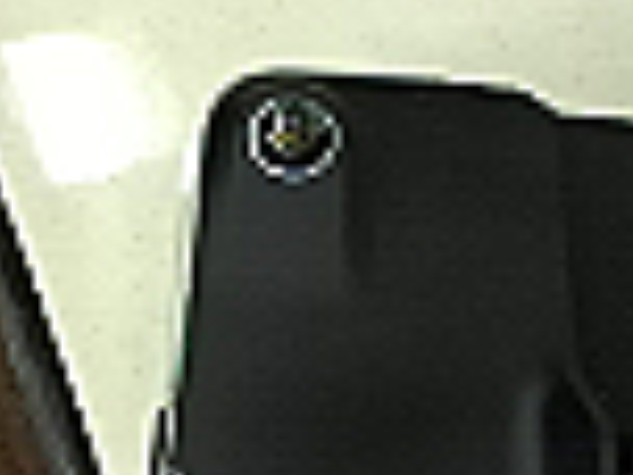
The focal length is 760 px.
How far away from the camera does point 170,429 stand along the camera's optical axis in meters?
0.413

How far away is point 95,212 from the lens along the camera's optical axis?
0.749 m

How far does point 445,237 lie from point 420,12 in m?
0.443

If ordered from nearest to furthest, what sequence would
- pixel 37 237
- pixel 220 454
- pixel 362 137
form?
1. pixel 220 454
2. pixel 362 137
3. pixel 37 237

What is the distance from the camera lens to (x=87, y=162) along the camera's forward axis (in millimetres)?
761

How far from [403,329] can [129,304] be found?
0.368 m

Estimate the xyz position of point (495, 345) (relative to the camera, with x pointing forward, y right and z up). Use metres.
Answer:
(0.421, 0.102, -0.062)

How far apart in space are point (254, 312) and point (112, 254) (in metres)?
0.342

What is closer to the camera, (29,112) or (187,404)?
(187,404)

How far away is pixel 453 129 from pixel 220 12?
0.417 meters

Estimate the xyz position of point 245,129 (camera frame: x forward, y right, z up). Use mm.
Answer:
(457, -39, 63)

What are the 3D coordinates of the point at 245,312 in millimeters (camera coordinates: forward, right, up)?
(431, -37, -42)

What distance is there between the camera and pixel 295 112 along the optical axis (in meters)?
0.458

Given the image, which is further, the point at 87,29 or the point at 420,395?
the point at 87,29

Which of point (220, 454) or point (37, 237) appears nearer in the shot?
point (220, 454)

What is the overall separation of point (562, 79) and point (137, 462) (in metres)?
0.564

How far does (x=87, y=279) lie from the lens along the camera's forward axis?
732 millimetres

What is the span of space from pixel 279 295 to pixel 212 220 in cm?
5.7

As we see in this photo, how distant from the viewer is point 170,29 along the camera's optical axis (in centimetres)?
80.4

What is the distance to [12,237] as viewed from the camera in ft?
2.438

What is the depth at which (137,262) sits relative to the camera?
0.737m

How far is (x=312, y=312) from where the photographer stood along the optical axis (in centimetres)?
43.1

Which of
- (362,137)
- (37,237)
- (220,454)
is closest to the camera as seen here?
(220,454)
